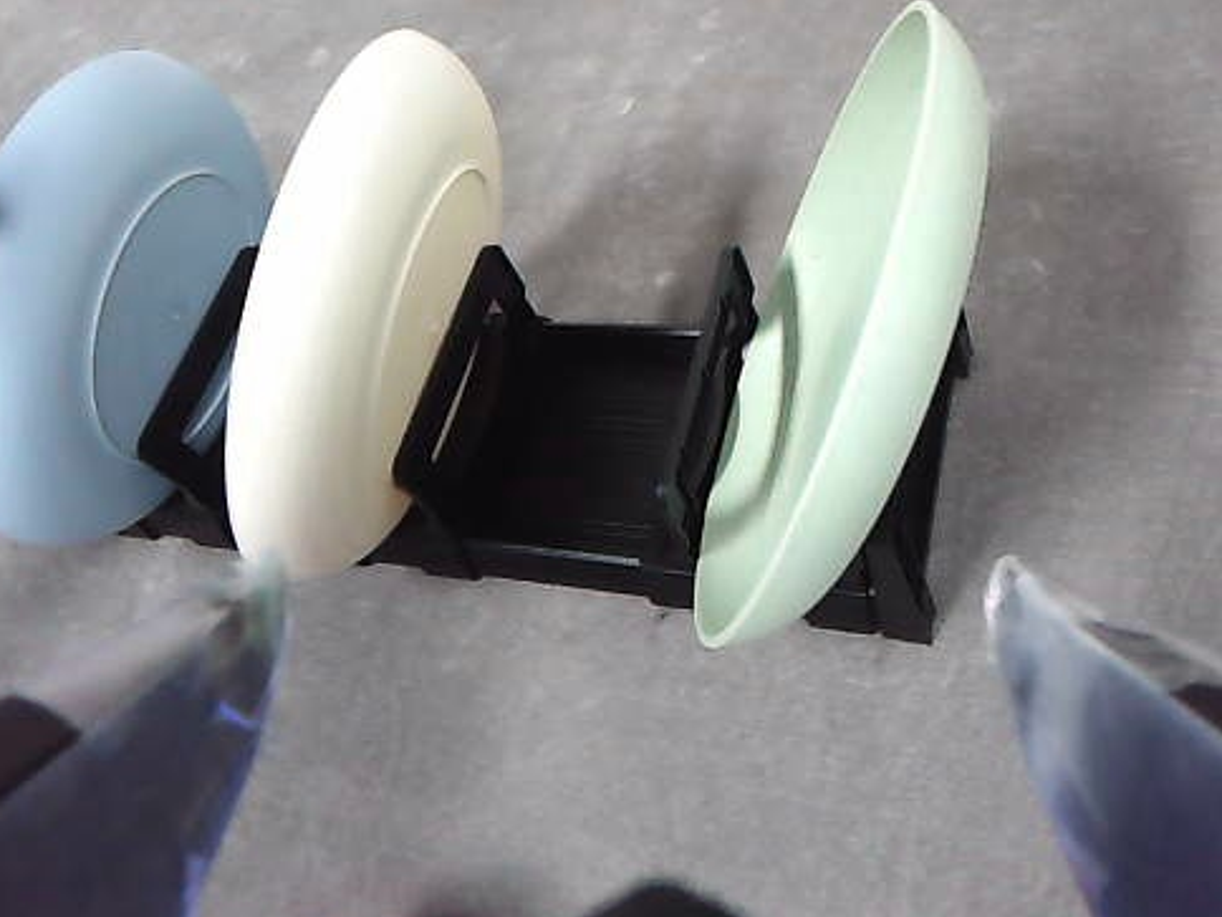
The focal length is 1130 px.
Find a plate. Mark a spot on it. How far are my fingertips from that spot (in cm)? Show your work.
Where the fingertips would meet: pixel (642, 592), depth ≈ 13.4 cm
Plate: pixel (127, 188), depth ≈ 40.8 cm
Forward = object depth - fingertip depth = 40.8 - 13.4 = 27.4 cm
Right of the fingertips ≈ -18.4 cm
Down from the fingertips ≈ -9.2 cm
Total distance = √(forward² + right² + down²) = √(27.4² + (-18.4)² + (-9.2)²) = 34.3 cm
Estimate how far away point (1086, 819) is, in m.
0.112
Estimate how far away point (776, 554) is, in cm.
26.9
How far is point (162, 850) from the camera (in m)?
0.103
